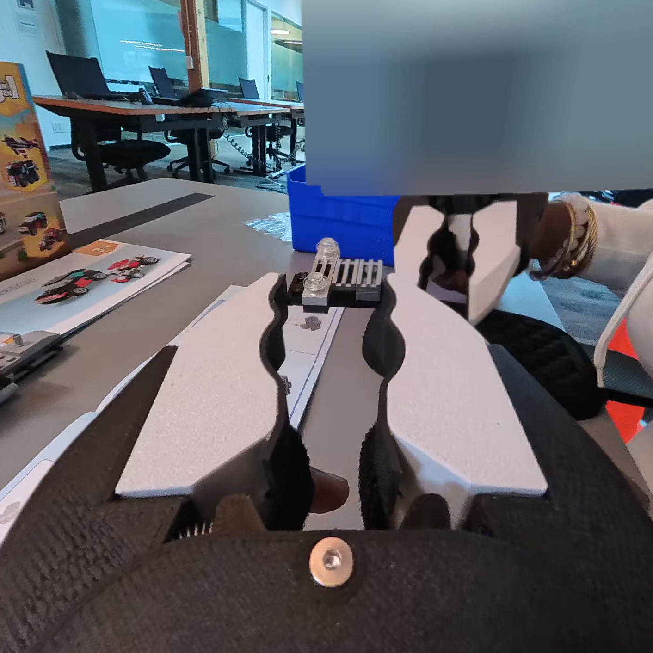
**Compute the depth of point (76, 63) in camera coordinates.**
Approx. 98 in.

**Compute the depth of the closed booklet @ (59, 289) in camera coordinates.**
Approx. 14 in.

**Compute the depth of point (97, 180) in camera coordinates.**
Approx. 91 in.

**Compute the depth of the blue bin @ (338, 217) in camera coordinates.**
Approx. 18 in.

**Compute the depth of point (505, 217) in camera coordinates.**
Approx. 9 in.

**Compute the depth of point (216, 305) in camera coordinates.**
Approx. 14 in.

